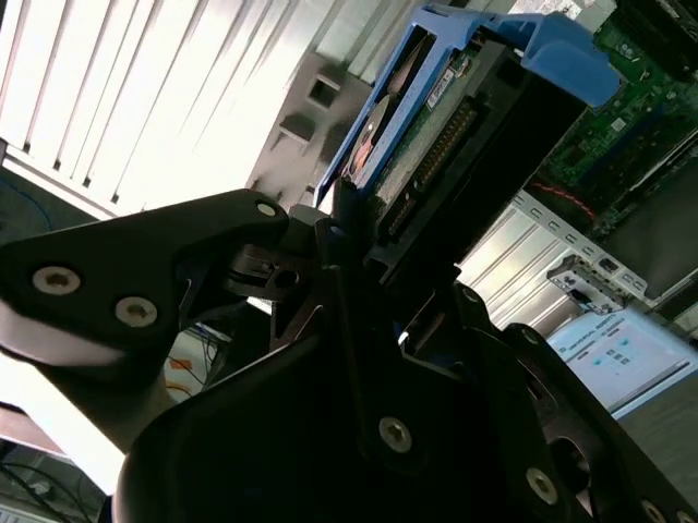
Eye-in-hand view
**Question:** distance from camera to the disk at (458,135)? Report lengths in cm.
**Answer:** About 11.3 cm.

**Question:** ok so pixel (514,441) and pixel (156,38), which one is further away from the camera in this shot
**Answer:** Pixel (156,38).

**Question:** Which of pixel (412,192) and pixel (666,22) is at the front, depth-wise?
**Answer:** Pixel (412,192).

**Question:** Kindly provide the distance between pixel (156,38) and the disk at (458,135). Report lengths in cm.
**Answer:** About 48.3 cm.

**Question:** Which has more distance from the camera: pixel (58,86) or pixel (366,398)?
**Answer:** Pixel (58,86).

**Question:** Need depth of pixel (520,359) from the camera. Report lengths in cm.
**Answer:** About 11.8 cm.

**Question:** Taking depth into account, what's the distance between pixel (514,441) and pixel (58,86)? Report lengths in cm.
**Answer:** About 61.7 cm.

